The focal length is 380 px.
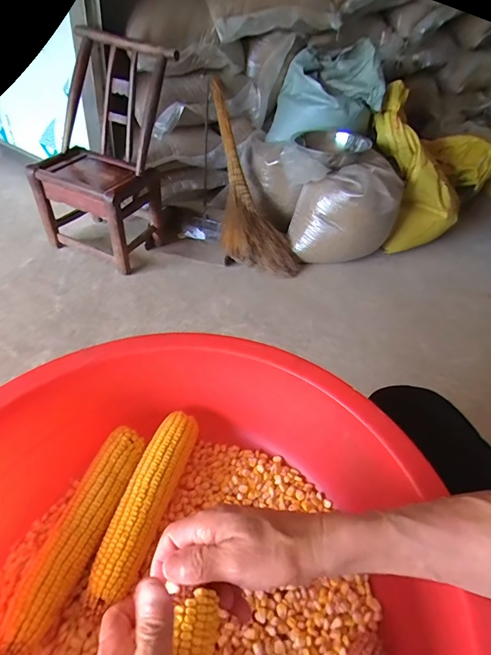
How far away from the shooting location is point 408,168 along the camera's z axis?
162.0 centimetres

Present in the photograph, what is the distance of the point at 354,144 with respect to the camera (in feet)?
4.574

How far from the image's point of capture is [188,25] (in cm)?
125.9

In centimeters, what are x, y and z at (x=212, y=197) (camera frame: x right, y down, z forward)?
(-14.1, -55.0, 162.6)

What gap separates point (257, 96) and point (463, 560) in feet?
5.339

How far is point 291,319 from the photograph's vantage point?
127.3 cm

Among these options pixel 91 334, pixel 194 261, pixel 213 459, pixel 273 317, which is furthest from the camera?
pixel 194 261

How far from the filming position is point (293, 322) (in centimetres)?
126.8

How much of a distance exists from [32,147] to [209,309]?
1186 millimetres

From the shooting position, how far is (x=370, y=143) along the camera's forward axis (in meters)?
1.424

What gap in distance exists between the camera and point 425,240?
5.808 feet

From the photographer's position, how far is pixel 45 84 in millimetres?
1552

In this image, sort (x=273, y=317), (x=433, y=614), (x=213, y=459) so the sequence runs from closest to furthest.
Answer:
(x=433, y=614) < (x=213, y=459) < (x=273, y=317)

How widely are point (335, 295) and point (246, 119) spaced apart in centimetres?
82.1

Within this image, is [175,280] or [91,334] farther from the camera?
[175,280]

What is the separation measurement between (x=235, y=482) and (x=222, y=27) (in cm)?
143.9

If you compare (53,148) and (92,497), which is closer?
(92,497)

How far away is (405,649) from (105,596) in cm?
27.7

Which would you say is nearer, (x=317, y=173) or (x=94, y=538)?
(x=94, y=538)

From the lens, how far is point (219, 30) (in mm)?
1284

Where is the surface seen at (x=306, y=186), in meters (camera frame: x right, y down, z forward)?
(0.219, -0.508, 1.384)

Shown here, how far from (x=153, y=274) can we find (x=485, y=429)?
1.174 metres

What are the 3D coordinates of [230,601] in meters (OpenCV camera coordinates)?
(-0.012, 0.219, 0.307)
